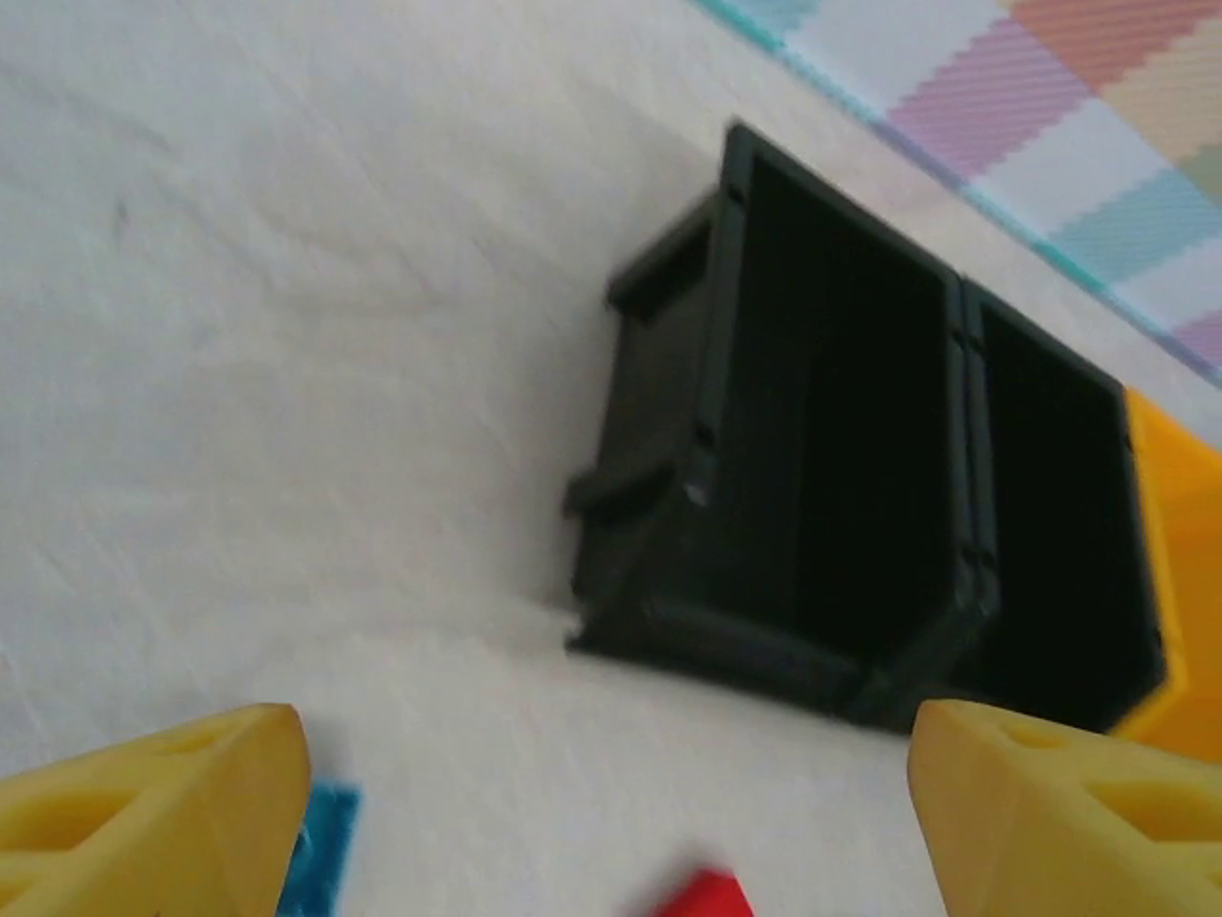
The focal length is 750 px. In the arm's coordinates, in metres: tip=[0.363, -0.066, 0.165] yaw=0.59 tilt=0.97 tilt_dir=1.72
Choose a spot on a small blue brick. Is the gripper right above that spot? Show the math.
Small blue brick: pixel (325, 851)
Going straight down, the gripper lands at: (327, 760)
Error right in the picture ≈ -0.002 m
Error up in the picture ≈ -0.021 m
Picture right, in the arm's axes = (cos(yaw), sin(yaw)) = (cos(0.59), sin(0.59)) = (0.831, 0.556)
Picture up, in the arm's axes = (-sin(yaw), cos(yaw)) = (-0.556, 0.831)
Move = error right × picture right + error up × picture up = -0.002 × (0.831, 0.556) + (-0.021) × (-0.556, 0.831) = (0.010, -0.019) m
New position = tip + move = (0.363, -0.066) + (0.010, -0.019) = (0.373, -0.085) m
Distance to move = √(0.010² + (-0.019)²) = 0.021 m
Lined up (within 0.02 m)? 0.021 ≥ 0.02, so no
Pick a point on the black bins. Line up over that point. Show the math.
Black bins: pixel (841, 516)
Going straight down, the gripper lands at: (327, 760)
Error right in the picture ≈ 0.180 m
Error up in the picture ≈ 0.090 m
Picture right, in the arm's axes = (cos(yaw), sin(yaw)) = (cos(0.59), sin(0.59)) = (0.831, 0.556)
Picture up, in the arm's axes = (-sin(yaw), cos(yaw)) = (-0.556, 0.831)
Move = error right × picture right + error up × picture up = 0.180 × (0.831, 0.556) + 0.090 × (-0.556, 0.831) = (0.100, 0.175) m
New position = tip + move = (0.363, -0.066) + (0.100, 0.175) = (0.463, 0.109) m
Distance to move = √(0.100² + 0.175²) = 0.202 m
Lined up before the move (within 0.02 m)? 0.202 ≥ 0.02, so no
